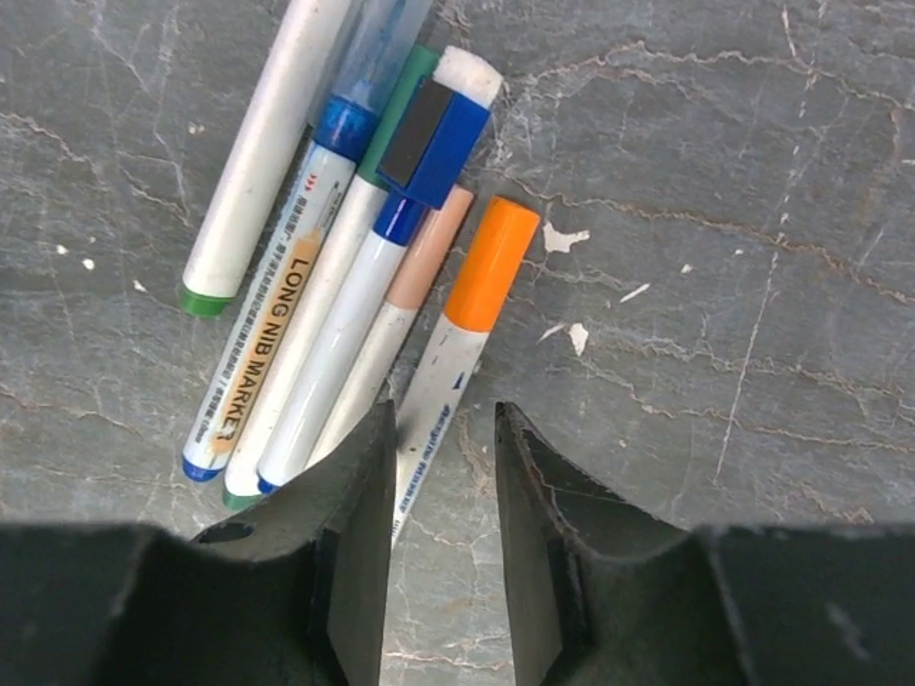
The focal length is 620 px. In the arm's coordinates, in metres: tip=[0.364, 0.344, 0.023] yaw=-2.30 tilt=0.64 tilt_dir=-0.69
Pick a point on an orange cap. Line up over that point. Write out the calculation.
Orange cap: pixel (508, 220)
Going straight down, the gripper lands at: (446, 409)
Gap right in the image ≈ 0.014 m
Gap up in the image ≈ 0.046 m
Image right, in the arm's axes = (cos(yaw), sin(yaw)) = (cos(-2.30), sin(-2.30)) = (-0.666, -0.746)
Image up, in the arm's axes = (-sin(yaw), cos(yaw)) = (0.746, -0.666)
Move = gap right × image right + gap up × image up = 0.014 × (-0.666, -0.746) + 0.046 × (0.746, -0.666) = (0.025, -0.041) m
Goal = tip + move = (0.364, 0.344) + (0.025, -0.041) = (0.389, 0.303) m
Length of the move = √(0.025² + (-0.041)²) = 0.048 m
Lined up to begin with (within 0.02 m)? 0.048 ≥ 0.02, so no
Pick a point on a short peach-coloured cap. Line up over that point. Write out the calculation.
Short peach-coloured cap: pixel (441, 225)
Going straight down, the gripper lands at: (446, 409)
Gap right in the image ≈ -0.001 m
Gap up in the image ≈ 0.046 m
Image right, in the arm's axes = (cos(yaw), sin(yaw)) = (cos(-2.30), sin(-2.30)) = (-0.666, -0.746)
Image up, in the arm's axes = (-sin(yaw), cos(yaw)) = (0.746, -0.666)
Move = gap right × image right + gap up × image up = -0.001 × (-0.666, -0.746) + 0.046 × (0.746, -0.666) = (0.035, -0.030) m
Goal = tip + move = (0.364, 0.344) + (0.035, -0.030) = (0.399, 0.314) m
Length of the move = √(0.035² + (-0.030)²) = 0.046 m
Lined up to begin with (within 0.02 m)? 0.046 ≥ 0.02, so no
